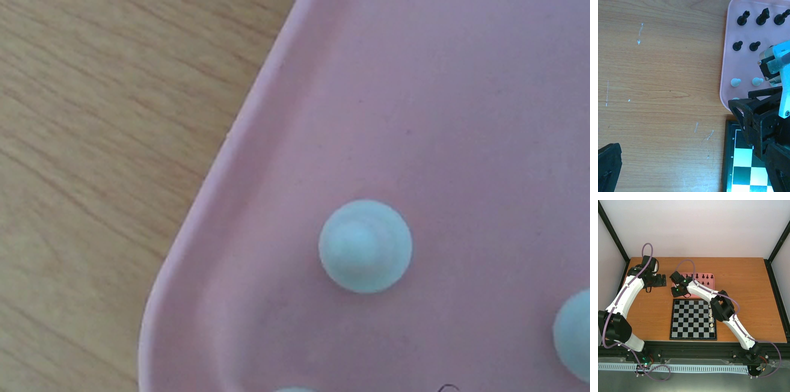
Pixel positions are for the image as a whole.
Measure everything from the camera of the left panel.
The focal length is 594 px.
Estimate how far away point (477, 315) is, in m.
0.100
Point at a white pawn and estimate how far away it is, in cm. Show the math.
Pixel: (364, 243)
Edges: (323, 268), (407, 226)
Span in pixels = sqrt((407 - 323)^2 + (268 - 226)^2) = 94 px
Real span ≈ 1.6 cm
Depth = focal length * real span / span in pixels = 594 * 1.6 / 94 = 10.1 cm
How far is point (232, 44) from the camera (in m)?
0.114
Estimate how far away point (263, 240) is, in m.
0.110
